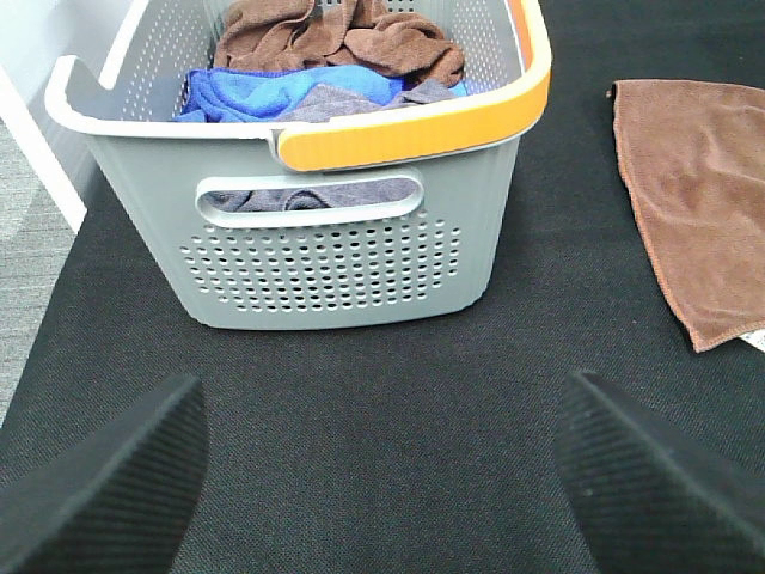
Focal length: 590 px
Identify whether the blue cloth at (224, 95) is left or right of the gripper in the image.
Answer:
left
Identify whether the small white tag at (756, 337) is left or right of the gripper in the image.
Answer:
right
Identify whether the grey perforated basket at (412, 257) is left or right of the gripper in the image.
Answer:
right
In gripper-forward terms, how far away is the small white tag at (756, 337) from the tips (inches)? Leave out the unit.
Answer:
10.1
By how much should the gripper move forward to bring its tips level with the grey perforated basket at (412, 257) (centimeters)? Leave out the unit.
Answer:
24.4
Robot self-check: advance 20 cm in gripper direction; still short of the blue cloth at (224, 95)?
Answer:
yes
